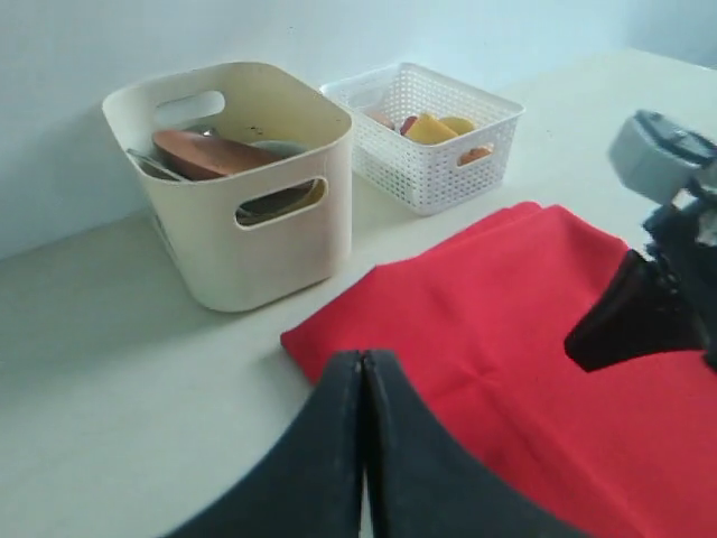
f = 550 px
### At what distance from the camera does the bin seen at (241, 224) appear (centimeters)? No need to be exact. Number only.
45

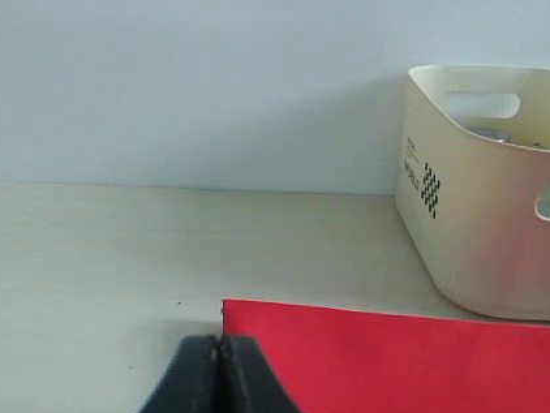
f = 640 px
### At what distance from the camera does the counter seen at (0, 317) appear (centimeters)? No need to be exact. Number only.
47

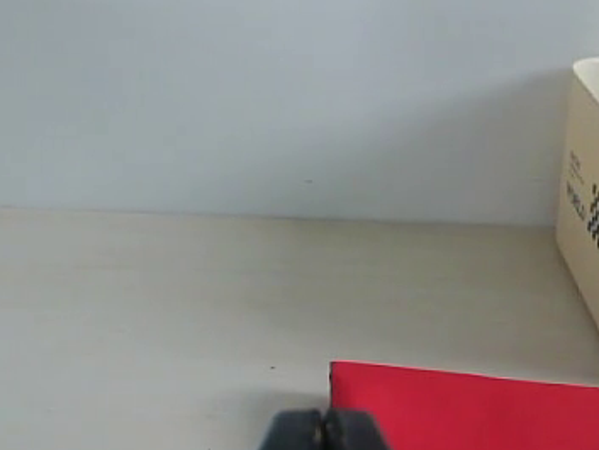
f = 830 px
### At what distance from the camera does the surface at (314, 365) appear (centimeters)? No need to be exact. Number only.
50

